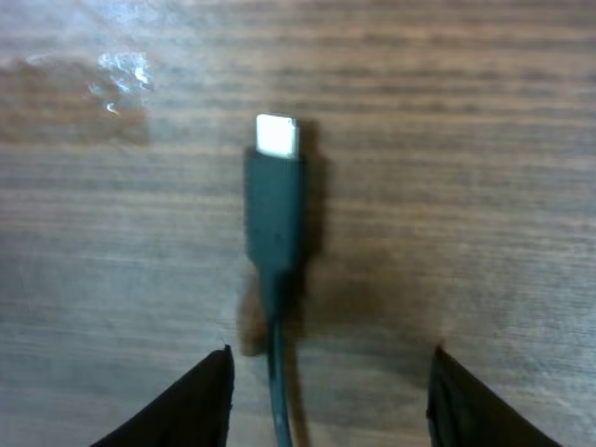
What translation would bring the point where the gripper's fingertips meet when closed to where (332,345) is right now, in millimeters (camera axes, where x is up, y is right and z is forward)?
(5, 1, 2)

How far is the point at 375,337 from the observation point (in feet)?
0.305

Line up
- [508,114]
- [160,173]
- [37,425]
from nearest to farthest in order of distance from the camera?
[508,114]
[160,173]
[37,425]

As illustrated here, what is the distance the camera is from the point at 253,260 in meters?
0.087

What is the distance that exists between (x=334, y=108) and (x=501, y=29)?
3.1 centimetres

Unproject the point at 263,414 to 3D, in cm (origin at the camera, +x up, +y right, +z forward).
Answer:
(-5.2, -0.9, 11.1)

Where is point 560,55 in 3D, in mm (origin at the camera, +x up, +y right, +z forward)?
(28, 44, 63)

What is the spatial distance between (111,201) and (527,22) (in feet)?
0.296

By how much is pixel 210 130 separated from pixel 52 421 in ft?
0.365

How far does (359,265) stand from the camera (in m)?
0.087

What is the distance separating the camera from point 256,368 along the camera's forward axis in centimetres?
10.5

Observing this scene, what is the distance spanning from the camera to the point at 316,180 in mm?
81

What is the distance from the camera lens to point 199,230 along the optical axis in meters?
0.092

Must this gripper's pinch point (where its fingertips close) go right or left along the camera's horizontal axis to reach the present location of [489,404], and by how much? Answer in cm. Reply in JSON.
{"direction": "right", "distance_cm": 2.4}

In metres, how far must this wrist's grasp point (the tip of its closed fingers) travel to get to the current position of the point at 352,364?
0.006

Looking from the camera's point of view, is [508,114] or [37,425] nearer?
[508,114]

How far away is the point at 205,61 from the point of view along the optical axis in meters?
0.077

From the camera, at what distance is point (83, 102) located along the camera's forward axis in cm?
8.7

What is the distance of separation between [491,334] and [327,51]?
0.069m

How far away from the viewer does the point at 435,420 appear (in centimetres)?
8.7

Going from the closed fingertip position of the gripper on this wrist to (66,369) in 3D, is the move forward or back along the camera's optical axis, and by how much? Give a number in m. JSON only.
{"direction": "forward", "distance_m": 0.026}

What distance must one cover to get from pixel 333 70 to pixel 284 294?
0.159ft

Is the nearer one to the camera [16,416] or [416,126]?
[416,126]

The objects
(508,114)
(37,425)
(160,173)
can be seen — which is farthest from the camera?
(37,425)

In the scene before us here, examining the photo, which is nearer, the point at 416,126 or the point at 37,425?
the point at 416,126

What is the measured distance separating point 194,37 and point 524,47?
59mm

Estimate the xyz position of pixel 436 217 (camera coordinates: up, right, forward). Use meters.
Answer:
(0.001, 0.028, 0.079)
